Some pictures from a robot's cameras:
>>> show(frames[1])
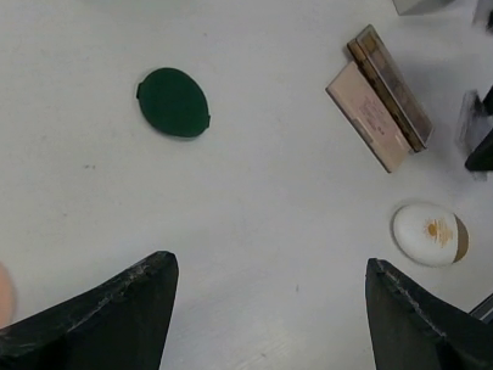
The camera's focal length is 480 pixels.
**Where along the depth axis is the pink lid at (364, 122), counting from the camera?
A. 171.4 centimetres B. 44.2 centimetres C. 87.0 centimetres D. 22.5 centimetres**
B

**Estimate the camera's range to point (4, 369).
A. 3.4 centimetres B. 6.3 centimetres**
B

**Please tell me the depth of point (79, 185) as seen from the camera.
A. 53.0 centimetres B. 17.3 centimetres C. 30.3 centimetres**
C

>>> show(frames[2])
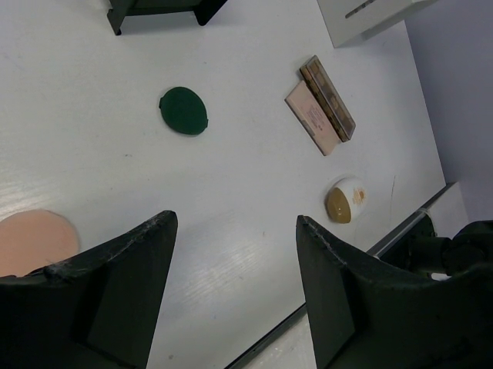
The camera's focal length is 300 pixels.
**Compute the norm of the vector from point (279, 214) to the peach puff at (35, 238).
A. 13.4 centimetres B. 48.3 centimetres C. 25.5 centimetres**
C

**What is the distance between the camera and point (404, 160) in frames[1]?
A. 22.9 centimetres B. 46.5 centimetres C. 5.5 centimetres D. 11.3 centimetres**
B

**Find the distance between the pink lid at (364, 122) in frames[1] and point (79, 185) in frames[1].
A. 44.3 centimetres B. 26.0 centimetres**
B

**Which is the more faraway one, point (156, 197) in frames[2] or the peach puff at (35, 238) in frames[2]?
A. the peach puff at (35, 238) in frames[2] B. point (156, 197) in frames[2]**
B

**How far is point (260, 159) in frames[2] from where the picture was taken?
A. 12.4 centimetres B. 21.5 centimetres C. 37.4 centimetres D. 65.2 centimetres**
C

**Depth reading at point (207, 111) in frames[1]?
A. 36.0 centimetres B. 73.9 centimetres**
A

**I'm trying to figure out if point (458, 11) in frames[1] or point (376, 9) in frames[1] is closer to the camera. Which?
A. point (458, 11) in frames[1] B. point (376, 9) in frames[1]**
B

